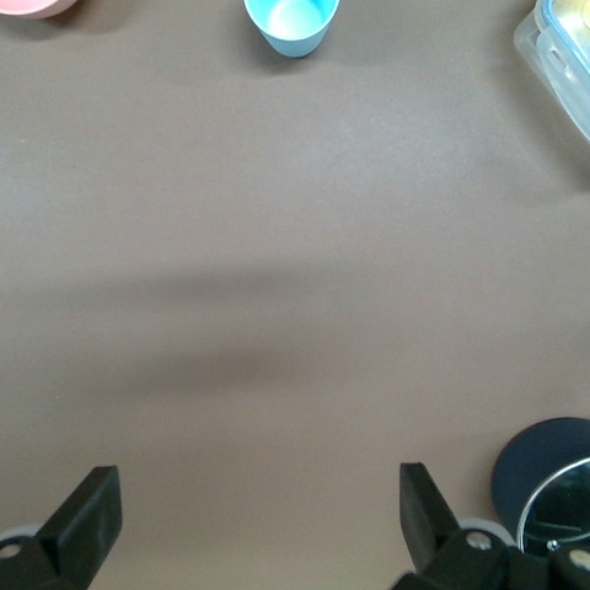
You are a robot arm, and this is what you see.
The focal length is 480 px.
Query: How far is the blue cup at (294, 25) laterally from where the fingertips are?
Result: Right: 0.015 metres
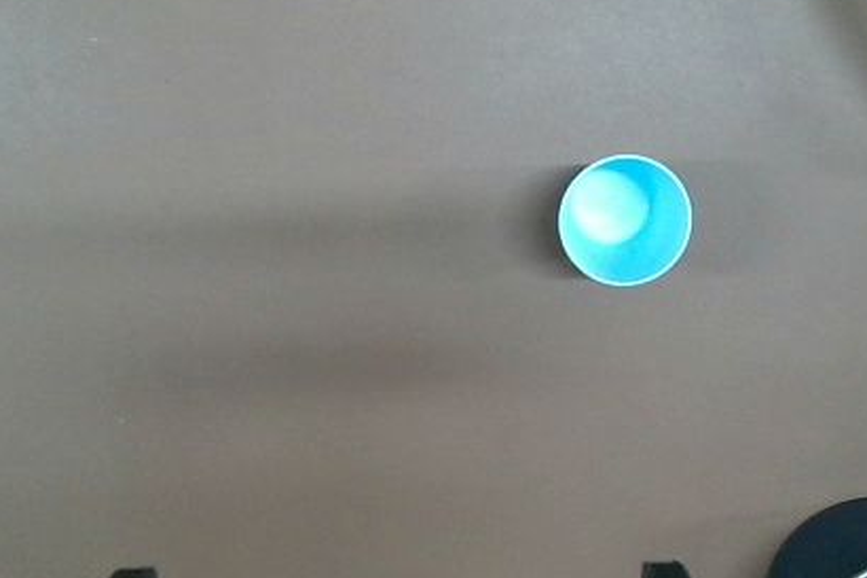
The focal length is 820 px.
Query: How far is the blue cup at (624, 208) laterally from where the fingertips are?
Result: Right: 0.124 metres
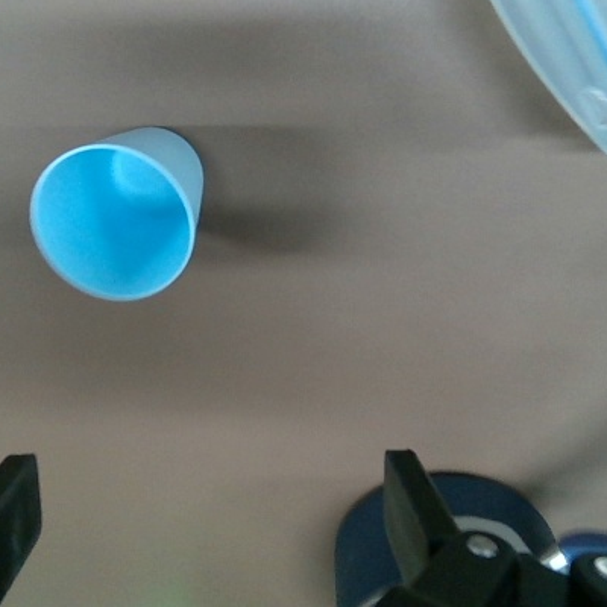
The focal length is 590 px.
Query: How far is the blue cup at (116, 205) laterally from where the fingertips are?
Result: Left: 0.066 metres
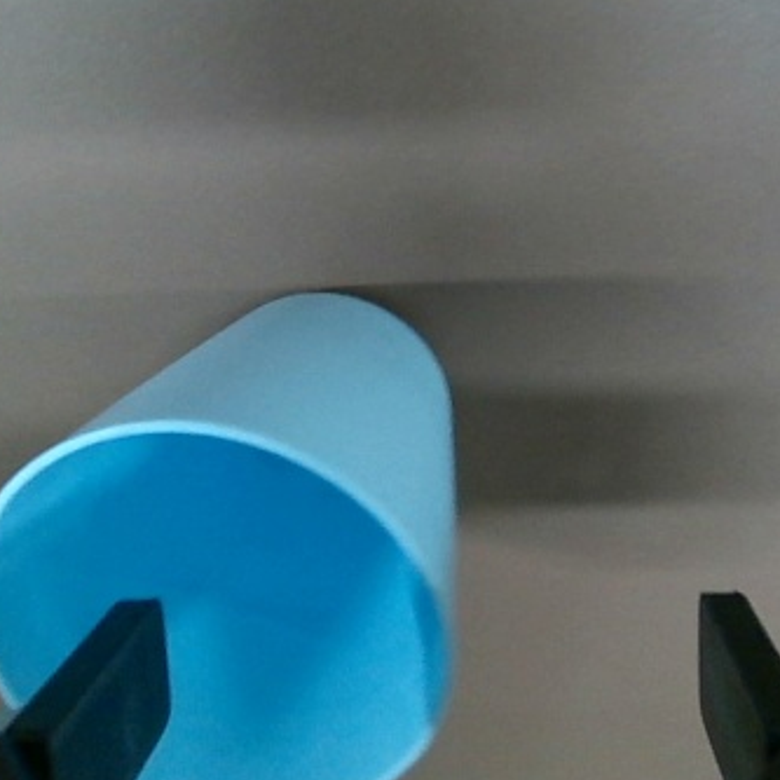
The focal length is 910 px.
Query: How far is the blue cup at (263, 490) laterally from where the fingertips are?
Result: Left: 0.043 metres
